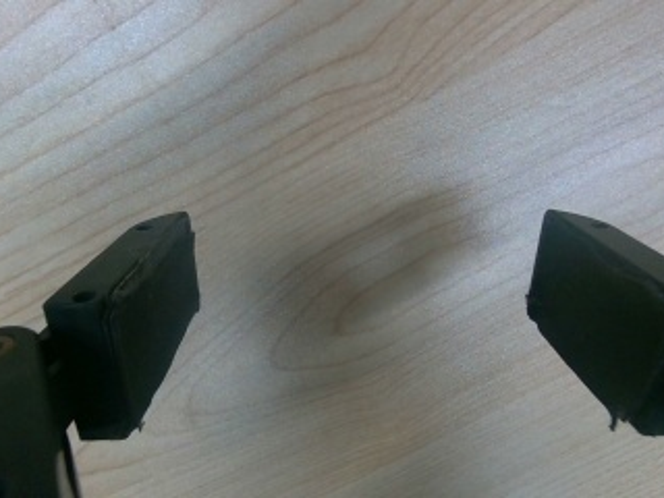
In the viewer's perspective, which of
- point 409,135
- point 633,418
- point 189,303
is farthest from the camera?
point 409,135

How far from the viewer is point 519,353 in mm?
135

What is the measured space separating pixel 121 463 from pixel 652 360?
0.479 feet

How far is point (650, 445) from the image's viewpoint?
5.53 inches

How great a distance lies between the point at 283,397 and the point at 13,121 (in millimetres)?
108

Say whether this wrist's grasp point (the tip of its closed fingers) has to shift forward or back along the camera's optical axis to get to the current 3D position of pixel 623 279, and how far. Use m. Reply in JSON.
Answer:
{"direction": "back", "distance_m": 0.032}

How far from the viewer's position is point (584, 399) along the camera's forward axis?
138 millimetres

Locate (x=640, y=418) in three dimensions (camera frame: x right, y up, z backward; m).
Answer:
(0.051, -0.028, -0.074)

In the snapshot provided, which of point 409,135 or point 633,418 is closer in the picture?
point 633,418

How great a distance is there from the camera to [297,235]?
0.421 ft

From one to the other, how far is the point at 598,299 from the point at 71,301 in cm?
9.0

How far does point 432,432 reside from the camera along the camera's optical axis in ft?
0.458

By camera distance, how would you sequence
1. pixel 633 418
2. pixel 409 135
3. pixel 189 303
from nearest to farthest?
pixel 633 418 < pixel 189 303 < pixel 409 135

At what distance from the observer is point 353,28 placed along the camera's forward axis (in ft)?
0.386

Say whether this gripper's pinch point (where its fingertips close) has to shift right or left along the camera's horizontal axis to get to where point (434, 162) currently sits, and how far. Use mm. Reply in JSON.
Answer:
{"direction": "right", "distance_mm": 23}

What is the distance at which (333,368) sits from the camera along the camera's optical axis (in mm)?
136

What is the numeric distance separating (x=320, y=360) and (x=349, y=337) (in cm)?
1.1

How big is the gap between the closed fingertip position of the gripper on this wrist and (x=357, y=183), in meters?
0.023

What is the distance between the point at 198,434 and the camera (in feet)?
0.458

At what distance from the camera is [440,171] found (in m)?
0.125

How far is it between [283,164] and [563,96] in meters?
0.078

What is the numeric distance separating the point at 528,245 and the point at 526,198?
1.4 centimetres

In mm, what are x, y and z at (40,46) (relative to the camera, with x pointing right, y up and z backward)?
(-77, 53, -118)

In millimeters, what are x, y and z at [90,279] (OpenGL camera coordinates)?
(-41, -5, -76)

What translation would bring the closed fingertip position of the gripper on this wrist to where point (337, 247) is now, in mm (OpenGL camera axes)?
(-4, -4, -21)

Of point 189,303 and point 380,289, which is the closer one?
point 189,303
